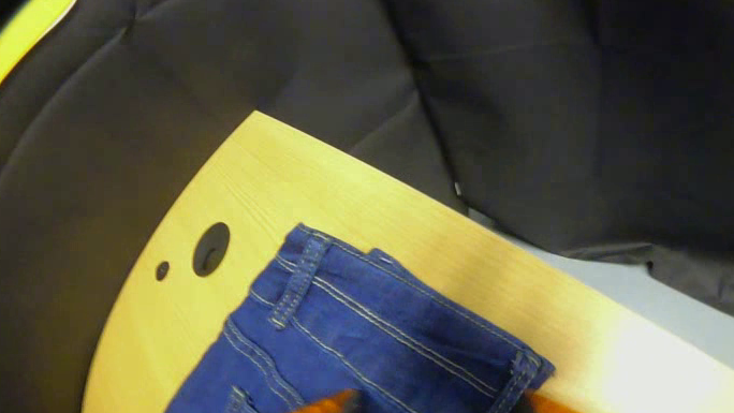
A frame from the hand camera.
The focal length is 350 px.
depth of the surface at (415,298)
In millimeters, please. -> 172 millimeters
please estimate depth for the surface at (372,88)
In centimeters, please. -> 49.0 centimeters
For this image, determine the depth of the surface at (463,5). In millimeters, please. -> 340 millimeters
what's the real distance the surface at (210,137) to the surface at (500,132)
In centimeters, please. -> 40.9 centimeters
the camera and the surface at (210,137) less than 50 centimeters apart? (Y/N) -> Y
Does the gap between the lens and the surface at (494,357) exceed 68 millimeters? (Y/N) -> Y
